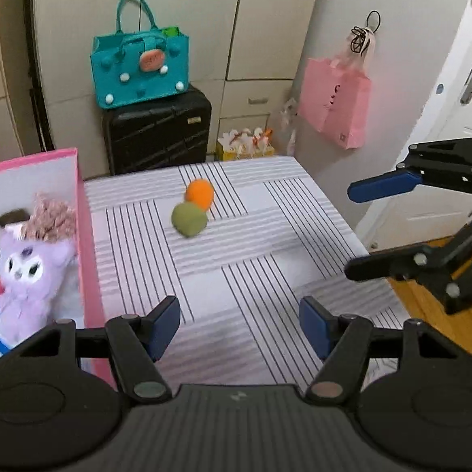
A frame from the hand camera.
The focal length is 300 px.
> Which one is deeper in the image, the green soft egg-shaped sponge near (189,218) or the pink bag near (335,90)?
The pink bag
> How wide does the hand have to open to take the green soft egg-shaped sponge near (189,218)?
Around 4.4 centimeters
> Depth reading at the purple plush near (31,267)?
Around 22.1 centimeters
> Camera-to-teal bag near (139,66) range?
Around 73.2 centimeters
